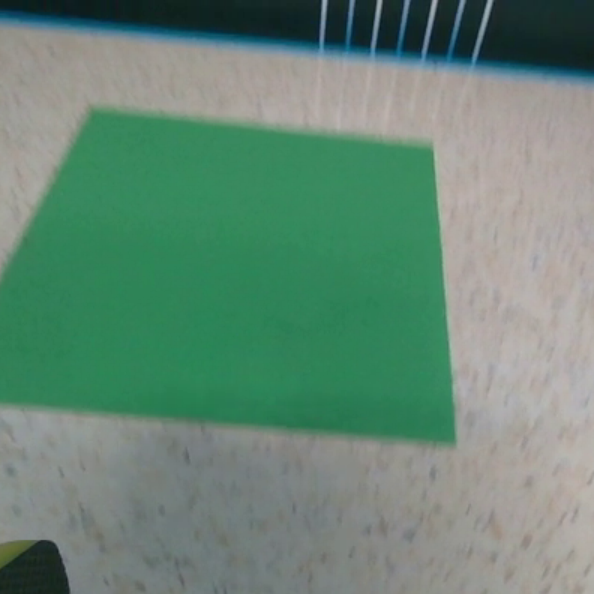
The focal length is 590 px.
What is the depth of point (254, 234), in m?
0.28
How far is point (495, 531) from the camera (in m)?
0.21
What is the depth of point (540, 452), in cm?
22.7
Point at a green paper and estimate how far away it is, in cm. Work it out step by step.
Location: (206, 270)
Edges: (14, 253), (443, 291)
Size in the image = sqrt((443 - 14)**2 + (291 - 253)**2) = 431 px
Actual size ~ 19.6 cm
Distance = focal length * actual size / size in the image = 590 * 19.6 / 431 = 26.8 cm
